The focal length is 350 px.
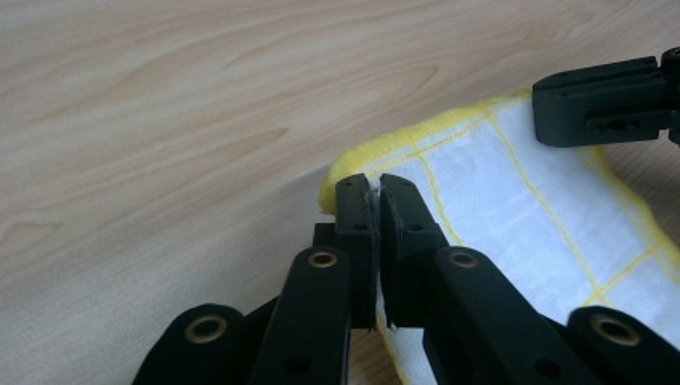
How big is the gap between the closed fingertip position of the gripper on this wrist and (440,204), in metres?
0.03

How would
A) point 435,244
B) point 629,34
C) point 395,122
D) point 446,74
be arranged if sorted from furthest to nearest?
1. point 629,34
2. point 446,74
3. point 395,122
4. point 435,244

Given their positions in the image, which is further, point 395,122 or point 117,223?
point 395,122

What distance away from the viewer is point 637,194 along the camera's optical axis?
0.18 m

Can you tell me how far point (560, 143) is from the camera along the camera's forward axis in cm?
14.5

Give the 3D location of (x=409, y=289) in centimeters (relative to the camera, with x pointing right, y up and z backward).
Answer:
(1.6, -2.2, -7.8)

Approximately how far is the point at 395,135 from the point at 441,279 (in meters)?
0.06

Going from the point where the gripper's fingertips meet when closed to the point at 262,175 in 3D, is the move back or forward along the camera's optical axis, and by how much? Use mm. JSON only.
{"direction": "forward", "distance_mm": 31}

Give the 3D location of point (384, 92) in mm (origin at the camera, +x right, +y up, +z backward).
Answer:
(23, 52, -180)

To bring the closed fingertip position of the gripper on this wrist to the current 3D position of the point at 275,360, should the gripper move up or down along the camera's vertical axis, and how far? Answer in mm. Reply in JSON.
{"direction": "down", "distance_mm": 16}

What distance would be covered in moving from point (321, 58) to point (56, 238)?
14.0cm

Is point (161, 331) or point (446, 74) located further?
point (446, 74)

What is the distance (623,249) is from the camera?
0.509ft

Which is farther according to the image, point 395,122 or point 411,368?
point 395,122

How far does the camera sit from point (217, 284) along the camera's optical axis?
0.397 ft

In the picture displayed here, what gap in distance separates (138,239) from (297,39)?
0.13 m

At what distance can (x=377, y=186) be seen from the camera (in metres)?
0.10

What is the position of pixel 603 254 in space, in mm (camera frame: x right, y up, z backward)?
(115, -27, -151)

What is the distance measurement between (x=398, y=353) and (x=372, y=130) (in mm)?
101

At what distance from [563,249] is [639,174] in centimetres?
8.3

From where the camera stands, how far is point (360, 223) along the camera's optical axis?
8.0 cm

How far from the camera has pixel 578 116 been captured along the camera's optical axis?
13.6 centimetres

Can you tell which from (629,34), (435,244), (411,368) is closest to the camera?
(435,244)

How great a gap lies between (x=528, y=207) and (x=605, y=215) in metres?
0.05

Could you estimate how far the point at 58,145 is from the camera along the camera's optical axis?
13.6cm

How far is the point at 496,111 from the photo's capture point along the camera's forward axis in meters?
0.14

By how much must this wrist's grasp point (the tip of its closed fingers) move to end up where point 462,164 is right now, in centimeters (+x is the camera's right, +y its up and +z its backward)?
(3.6, 1.8, -1.6)
